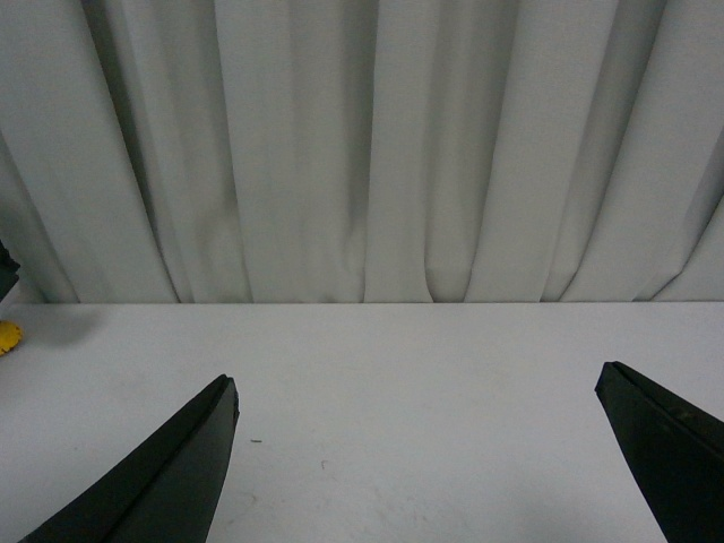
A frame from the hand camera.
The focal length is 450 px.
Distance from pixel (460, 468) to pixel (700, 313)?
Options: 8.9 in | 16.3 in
16.3 in

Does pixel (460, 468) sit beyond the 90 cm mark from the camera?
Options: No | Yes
No

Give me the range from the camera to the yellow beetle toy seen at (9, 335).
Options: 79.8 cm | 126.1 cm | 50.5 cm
50.5 cm

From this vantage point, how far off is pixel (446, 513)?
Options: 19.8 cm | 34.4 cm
34.4 cm

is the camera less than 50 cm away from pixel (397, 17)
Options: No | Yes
Yes

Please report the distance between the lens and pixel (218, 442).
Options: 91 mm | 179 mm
91 mm

